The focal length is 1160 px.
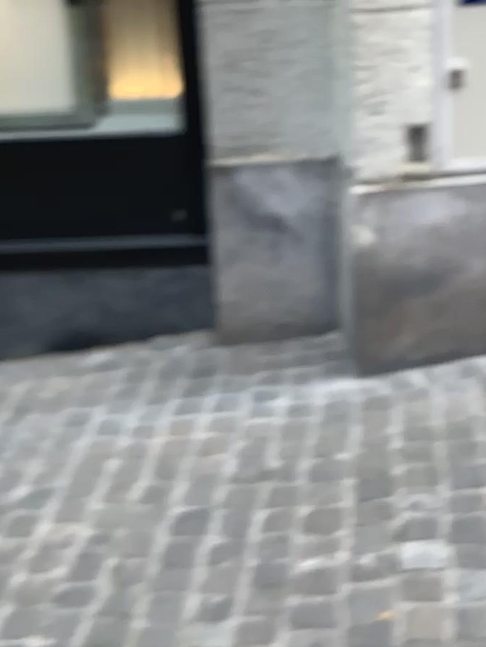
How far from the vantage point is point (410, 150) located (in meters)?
2.98

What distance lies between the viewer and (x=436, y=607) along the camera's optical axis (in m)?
2.26

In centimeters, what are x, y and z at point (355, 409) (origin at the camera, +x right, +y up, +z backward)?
(29, -22, -303)

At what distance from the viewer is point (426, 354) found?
10.5ft

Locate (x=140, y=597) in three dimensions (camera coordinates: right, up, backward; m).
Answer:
(-0.21, -0.57, -2.45)

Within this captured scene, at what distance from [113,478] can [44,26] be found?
1.41 metres

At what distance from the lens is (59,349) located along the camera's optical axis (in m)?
3.68

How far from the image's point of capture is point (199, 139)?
11.1 ft

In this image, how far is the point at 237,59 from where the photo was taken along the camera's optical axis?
10.5 feet

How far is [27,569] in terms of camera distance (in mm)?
2604

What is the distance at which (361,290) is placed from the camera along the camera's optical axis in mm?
3129

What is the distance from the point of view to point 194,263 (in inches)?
140

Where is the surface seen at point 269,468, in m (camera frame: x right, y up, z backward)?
(0.06, -0.35, -2.84)
